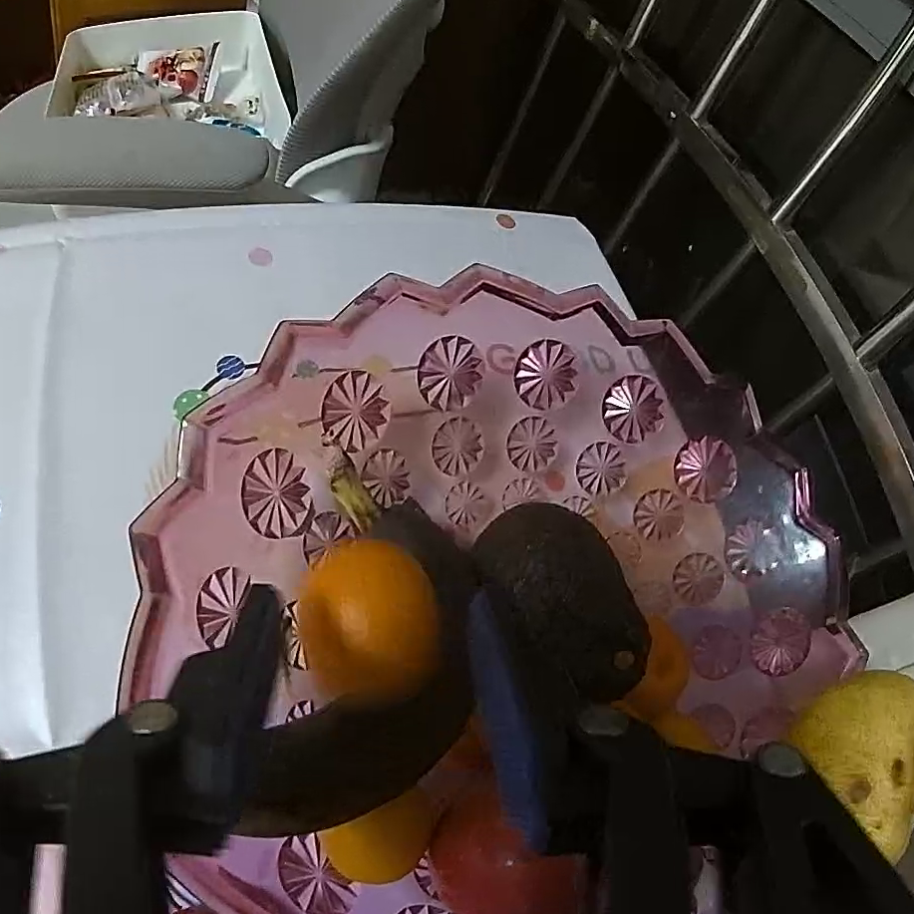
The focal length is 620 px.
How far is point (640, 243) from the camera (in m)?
0.488
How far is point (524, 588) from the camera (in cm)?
19.0
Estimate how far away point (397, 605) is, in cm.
15.3
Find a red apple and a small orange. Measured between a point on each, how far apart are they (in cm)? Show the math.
Red apple: pixel (507, 891), depth: about 12.4 cm
Small orange: pixel (369, 608), depth: about 15.2 cm
Difference across the image: about 8.0 cm
Depth difference = 15.2 - 12.4 = 2.8 cm
Total distance = sqrt(difference across the image^2 + depth difference^2) = sqrt(8.0^2 + 2.8^2) = 8.5 cm
